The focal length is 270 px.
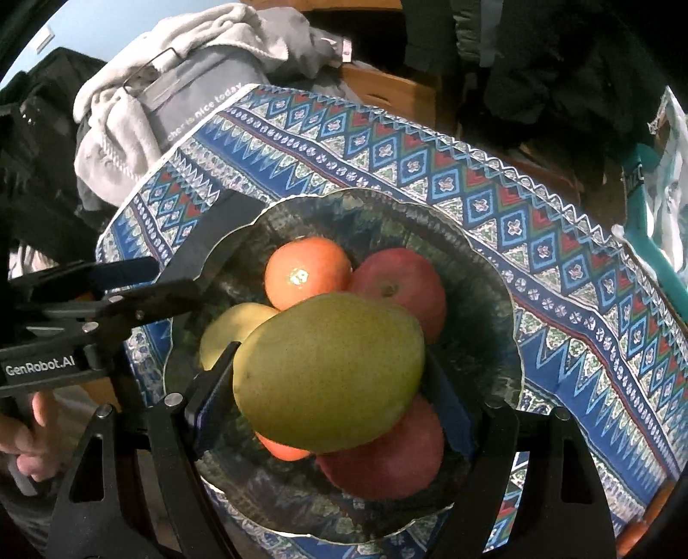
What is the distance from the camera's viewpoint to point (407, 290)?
5.68 inches

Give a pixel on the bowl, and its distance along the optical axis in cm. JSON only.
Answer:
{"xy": [486, 283], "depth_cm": 14.6}

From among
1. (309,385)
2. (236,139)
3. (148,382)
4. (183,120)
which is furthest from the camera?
(183,120)

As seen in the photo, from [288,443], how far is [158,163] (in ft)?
1.461

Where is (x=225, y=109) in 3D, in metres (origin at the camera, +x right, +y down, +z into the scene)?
(-0.167, -0.263, 0.329)

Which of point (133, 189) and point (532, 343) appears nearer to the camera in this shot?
point (532, 343)

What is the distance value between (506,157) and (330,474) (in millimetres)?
714

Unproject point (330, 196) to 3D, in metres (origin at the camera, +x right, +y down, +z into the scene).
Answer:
(-0.002, -0.072, 0.227)

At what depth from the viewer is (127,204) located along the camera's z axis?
325 millimetres

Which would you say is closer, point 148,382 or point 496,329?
point 496,329

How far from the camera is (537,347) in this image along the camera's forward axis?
0.145m

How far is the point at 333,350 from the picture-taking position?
0.275 ft

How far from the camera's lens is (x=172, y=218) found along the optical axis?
298 mm

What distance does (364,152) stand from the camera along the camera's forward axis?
253 millimetres

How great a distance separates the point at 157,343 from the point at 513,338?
0.301 metres

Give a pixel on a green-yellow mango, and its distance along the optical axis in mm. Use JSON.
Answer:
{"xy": [329, 372], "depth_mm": 81}

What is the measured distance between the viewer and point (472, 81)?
0.336 m

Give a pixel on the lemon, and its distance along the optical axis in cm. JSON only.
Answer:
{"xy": [236, 329], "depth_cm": 16.2}

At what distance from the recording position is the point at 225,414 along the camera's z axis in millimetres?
83

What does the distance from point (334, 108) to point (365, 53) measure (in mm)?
613
